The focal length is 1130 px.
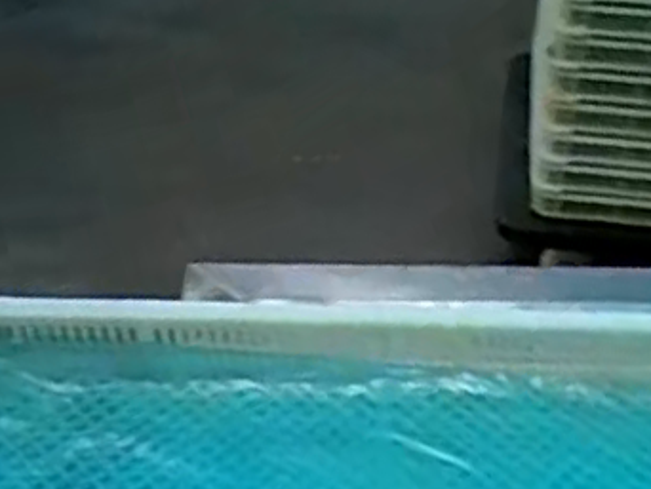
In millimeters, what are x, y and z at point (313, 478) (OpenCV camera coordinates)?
(-7, 135, 662)

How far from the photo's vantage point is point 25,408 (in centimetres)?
70.5

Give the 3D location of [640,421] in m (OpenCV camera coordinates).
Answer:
(0.194, 0.109, 0.692)

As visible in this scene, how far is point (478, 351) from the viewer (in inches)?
28.67

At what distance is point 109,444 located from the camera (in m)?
0.684

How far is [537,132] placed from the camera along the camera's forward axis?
1.926 meters

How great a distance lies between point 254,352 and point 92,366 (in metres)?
0.101

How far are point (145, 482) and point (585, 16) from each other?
1.269 m

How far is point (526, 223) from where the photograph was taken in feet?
6.383

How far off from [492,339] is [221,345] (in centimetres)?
17.3

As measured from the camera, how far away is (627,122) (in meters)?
1.802

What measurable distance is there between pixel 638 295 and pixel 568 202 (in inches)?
46.38

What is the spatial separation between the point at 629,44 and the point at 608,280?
99.6 cm

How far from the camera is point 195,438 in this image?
0.682 metres

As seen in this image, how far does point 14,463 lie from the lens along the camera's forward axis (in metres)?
0.672

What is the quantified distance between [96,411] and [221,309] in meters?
0.097

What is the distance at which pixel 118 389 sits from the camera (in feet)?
2.340

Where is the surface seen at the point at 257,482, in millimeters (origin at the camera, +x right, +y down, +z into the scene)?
(-38, 135, 658)
